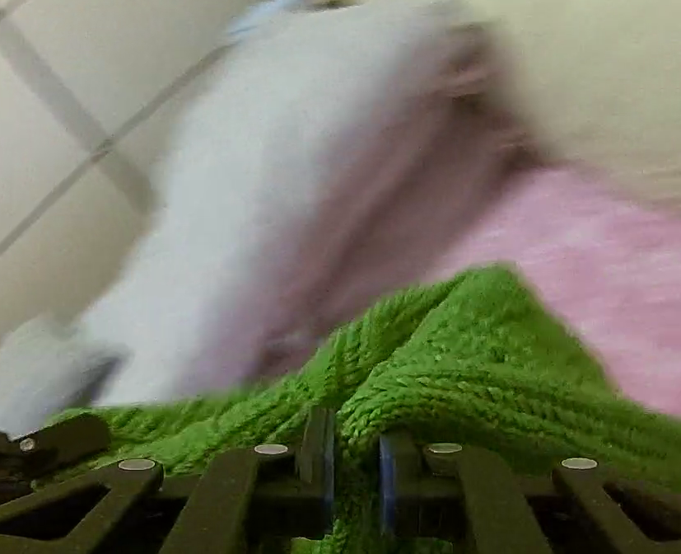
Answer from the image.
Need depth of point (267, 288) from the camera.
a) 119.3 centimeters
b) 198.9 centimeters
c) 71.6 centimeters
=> c)
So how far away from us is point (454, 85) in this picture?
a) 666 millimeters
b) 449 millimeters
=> a)
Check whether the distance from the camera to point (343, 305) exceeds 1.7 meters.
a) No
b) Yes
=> a)
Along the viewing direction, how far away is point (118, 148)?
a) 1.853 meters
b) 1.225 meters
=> a)
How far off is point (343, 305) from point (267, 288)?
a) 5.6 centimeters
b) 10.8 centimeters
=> b)
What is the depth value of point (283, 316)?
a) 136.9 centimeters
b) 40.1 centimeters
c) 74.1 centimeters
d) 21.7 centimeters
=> c)
